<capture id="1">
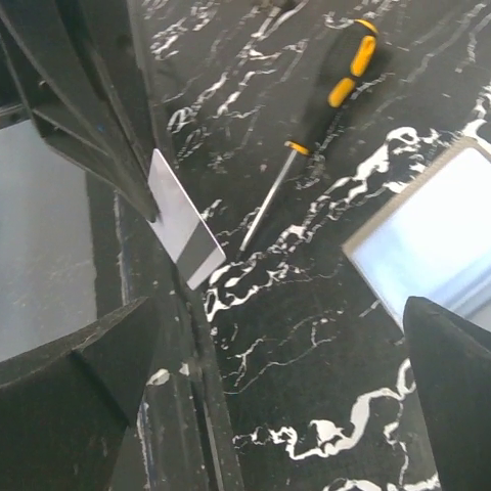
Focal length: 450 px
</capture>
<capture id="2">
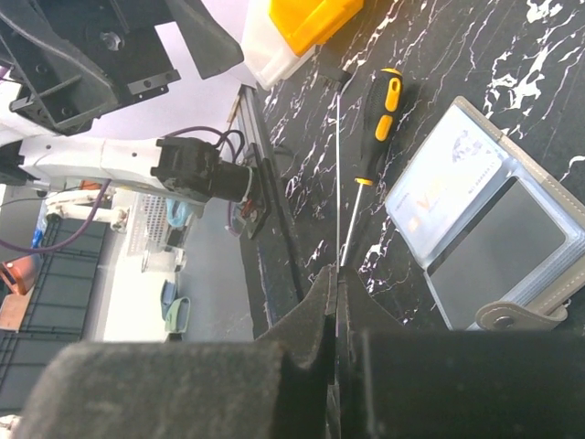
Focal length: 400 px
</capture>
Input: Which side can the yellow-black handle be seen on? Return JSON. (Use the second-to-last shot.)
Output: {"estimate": "right"}
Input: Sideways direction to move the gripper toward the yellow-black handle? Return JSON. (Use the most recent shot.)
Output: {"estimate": "right"}
